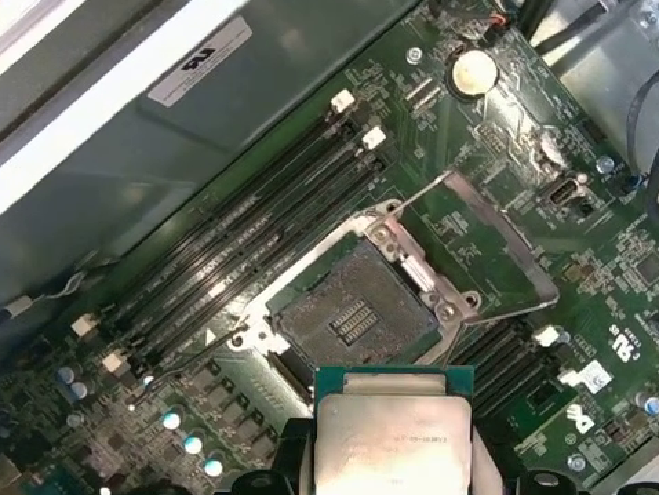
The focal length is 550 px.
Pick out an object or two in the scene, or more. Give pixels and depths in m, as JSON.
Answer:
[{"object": "cpu", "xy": [389, 465], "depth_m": 0.152}, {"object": "motherboard", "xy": [610, 293], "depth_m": 0.249}, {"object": "socket", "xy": [355, 306], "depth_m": 0.252}]

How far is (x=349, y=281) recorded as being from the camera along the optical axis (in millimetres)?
250

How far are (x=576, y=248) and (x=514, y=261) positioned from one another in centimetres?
3.2

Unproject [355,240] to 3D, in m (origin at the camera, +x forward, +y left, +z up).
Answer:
(0.249, -0.012, 0.003)

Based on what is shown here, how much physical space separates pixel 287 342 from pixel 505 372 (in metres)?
0.10

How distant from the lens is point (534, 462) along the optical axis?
25.7cm

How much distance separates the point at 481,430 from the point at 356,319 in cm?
11.5

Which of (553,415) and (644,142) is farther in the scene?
(644,142)

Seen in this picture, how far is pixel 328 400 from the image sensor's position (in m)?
0.15

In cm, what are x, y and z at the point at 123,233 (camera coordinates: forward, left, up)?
(23.8, 8.8, 0.6)

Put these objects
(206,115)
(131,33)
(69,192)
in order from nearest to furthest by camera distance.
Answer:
(131,33)
(69,192)
(206,115)

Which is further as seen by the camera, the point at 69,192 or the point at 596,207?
the point at 596,207

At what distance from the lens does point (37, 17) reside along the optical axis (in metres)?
0.27

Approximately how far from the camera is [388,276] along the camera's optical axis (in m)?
0.25

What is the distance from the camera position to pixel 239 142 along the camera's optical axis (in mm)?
235

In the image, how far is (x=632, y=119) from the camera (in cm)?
25.0

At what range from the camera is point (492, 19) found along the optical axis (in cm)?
22.5

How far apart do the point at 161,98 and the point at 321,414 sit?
0.307ft
